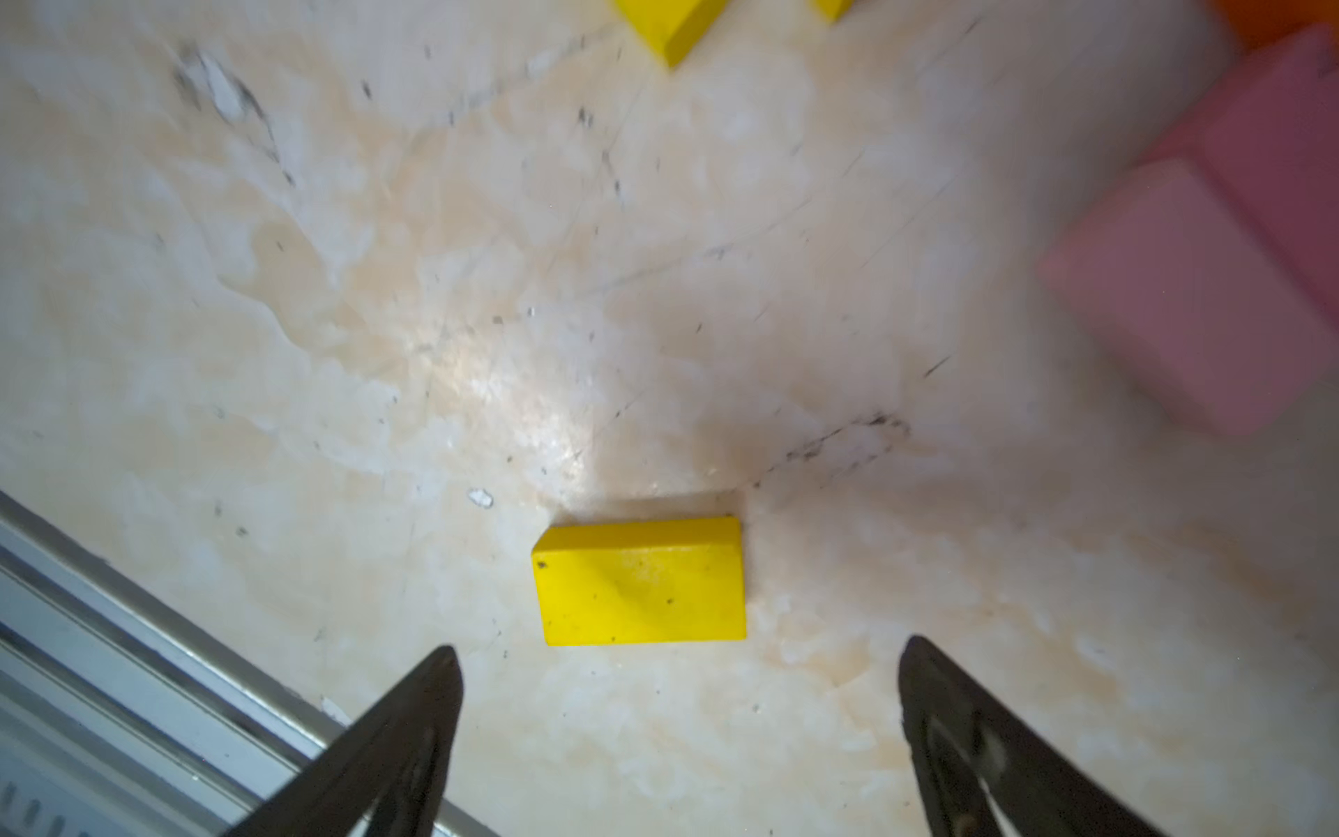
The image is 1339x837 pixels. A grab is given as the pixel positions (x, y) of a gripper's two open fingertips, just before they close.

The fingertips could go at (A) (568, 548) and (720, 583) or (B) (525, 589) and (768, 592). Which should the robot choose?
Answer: B

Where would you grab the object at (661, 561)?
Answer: [[633, 488], [652, 650]]

